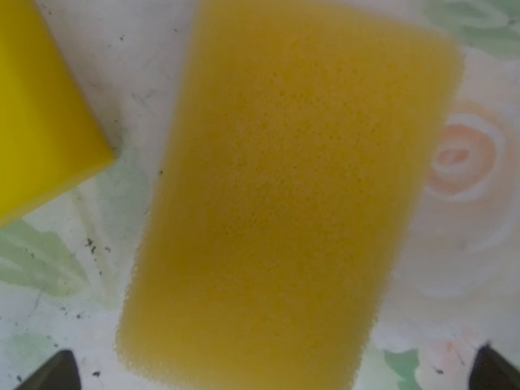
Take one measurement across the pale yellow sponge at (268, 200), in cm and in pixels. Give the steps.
Actual size ≈ 6.9 cm
Edge pixels: (162, 165), (399, 245)
Size in the image = √((399 - 162)² + (245 - 165)²) = 250 px
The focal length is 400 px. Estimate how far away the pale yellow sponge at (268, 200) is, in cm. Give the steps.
Distance from the camera = focal length · actual size / size in the image = 400 · 6.9 / 250 = 11.0 cm
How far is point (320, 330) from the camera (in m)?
0.110
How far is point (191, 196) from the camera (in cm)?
11.0
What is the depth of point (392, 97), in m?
0.099
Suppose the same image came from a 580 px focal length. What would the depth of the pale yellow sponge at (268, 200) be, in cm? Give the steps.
Distance from the camera = focal length · actual size / size in the image = 580 · 6.9 / 250 = 16.0 cm
